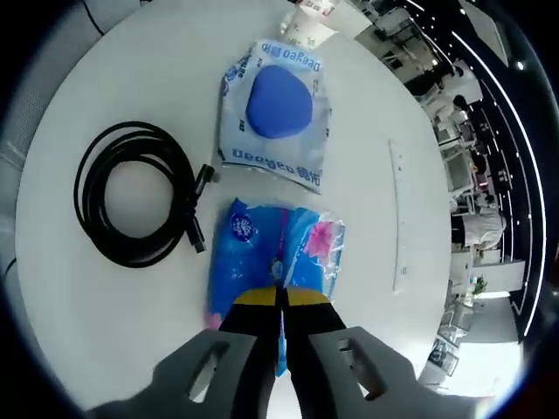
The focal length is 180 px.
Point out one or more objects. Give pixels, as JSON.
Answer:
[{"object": "crinkly blue tissue pack", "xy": [272, 259]}, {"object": "coiled black cable", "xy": [140, 204]}]

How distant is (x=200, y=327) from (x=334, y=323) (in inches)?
4.57

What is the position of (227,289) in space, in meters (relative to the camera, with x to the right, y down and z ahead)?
(-0.040, 0.061, 0.121)

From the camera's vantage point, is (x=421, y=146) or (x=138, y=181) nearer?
(x=138, y=181)

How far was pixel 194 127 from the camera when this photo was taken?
0.473ft

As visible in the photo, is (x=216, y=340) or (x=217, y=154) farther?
(x=217, y=154)

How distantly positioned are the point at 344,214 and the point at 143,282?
0.218 metres

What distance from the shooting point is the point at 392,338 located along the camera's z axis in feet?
0.799

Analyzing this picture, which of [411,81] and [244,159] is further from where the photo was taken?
[411,81]

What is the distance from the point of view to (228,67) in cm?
17.0

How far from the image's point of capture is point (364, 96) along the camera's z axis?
30.5cm

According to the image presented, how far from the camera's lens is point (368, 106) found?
0.983 ft

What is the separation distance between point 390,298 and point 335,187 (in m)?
0.217

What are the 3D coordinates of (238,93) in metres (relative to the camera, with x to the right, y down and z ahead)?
(-0.046, -0.118, 0.165)

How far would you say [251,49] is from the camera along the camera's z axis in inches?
6.84

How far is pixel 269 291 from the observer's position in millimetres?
96

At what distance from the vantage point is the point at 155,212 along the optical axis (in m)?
0.120

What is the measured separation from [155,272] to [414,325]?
0.524m
